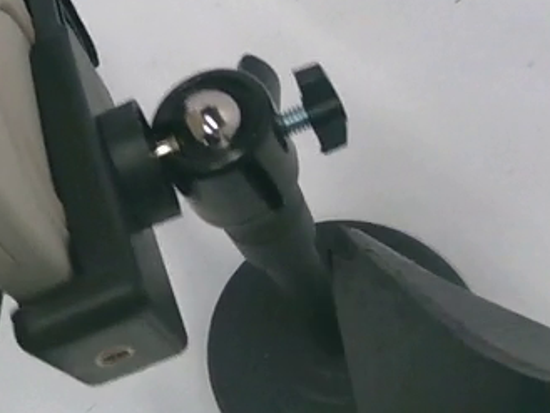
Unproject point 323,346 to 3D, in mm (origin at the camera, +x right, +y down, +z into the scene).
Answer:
(18, 56, 270)

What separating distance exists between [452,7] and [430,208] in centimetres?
11.9

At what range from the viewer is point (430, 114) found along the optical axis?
0.329 metres

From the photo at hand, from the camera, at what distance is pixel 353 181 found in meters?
0.320

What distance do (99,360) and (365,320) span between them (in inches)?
2.04

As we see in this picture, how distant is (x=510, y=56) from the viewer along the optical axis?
33.5 cm

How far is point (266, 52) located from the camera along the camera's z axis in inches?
14.51

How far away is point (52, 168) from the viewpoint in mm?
116

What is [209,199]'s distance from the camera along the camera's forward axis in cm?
13.8

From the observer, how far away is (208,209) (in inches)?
5.60

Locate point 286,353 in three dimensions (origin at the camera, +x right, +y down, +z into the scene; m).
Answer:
(0.004, 0.060, 0.275)

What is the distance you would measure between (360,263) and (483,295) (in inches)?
6.54

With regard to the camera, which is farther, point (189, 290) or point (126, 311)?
point (189, 290)

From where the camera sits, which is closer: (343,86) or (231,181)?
(231,181)

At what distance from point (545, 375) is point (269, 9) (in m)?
0.337

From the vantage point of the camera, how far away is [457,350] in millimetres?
93

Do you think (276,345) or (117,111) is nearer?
(117,111)

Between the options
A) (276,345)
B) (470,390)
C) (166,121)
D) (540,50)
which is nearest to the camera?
(470,390)

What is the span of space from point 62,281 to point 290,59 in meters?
0.276

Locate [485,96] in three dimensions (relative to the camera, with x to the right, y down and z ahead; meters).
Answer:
(0.099, -0.053, 0.328)

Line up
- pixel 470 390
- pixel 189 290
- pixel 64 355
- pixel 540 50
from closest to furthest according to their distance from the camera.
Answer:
pixel 470 390
pixel 64 355
pixel 189 290
pixel 540 50

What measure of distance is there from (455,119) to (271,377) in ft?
0.493

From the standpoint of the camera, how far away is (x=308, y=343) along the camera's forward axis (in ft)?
0.895
